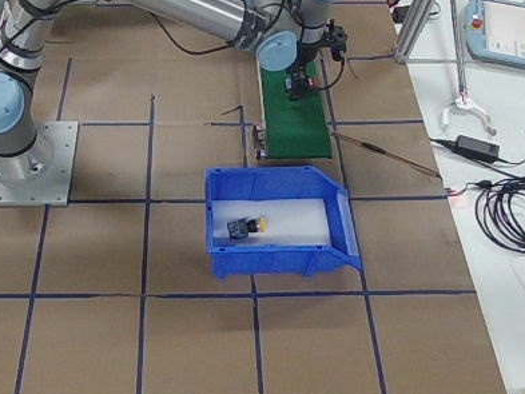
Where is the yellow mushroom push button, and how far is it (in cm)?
(238, 229), 108.1 cm
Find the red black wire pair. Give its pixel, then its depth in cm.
(370, 147), 125.1 cm
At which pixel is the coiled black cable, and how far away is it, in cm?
(524, 214), 123.8 cm
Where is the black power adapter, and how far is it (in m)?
(466, 146), 1.325 m
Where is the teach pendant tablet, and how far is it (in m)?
(496, 31), 1.523 m
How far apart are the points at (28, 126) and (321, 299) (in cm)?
74.6
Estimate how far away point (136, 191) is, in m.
1.191
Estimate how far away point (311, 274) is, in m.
1.078
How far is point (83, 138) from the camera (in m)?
1.275
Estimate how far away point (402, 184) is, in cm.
119.2
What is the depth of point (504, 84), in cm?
145.9
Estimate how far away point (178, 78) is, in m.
1.384
